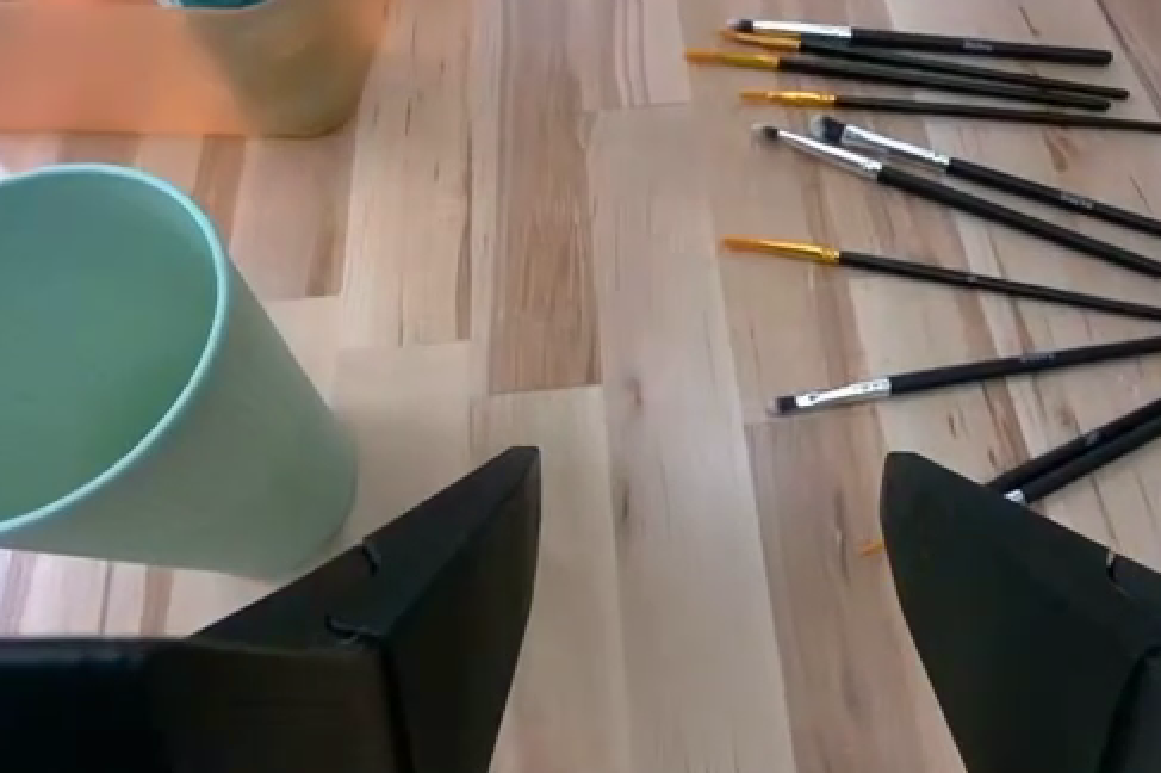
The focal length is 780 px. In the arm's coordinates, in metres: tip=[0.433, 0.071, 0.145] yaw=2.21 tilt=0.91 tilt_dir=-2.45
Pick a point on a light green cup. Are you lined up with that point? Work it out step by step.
Light green cup: pixel (77, 370)
Where the gripper would land, going straight down: (724, 673)
Error right in the picture ≈ -0.163 m
Error up in the picture ≈ 0.061 m
Picture right, in the arm's axes = (cos(yaw), sin(yaw)) = (cos(2.21), sin(2.21)) = (-0.597, 0.803)
Picture up, in the arm's axes = (-sin(yaw), cos(yaw)) = (-0.803, -0.597)
Move = error right × picture right + error up × picture up = -0.163 × (-0.597, 0.803) + 0.061 × (-0.803, -0.597) = (0.048, -0.167) m
Goal = tip + move = (0.433, 0.071) + (0.048, -0.167) = (0.481, -0.096) m
Length of the move = √(0.048² + (-0.167)²) = 0.174 m
Lined up (within 0.02 m)? 0.174 ≥ 0.02, so no
